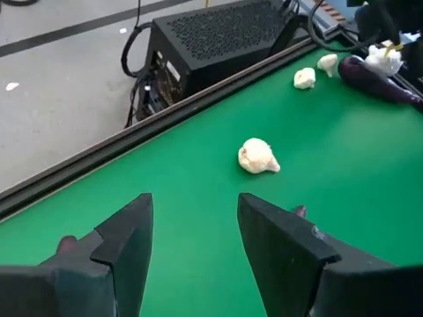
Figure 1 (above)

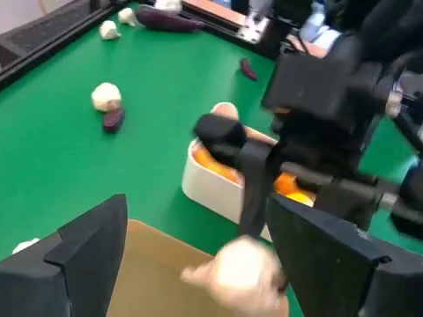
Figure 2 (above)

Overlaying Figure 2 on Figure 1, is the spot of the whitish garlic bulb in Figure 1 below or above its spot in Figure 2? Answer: Below
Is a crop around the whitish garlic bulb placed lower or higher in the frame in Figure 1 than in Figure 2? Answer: Lower
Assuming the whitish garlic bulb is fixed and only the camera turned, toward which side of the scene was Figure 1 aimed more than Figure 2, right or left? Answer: Left
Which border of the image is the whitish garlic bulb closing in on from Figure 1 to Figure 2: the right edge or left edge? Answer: Left edge
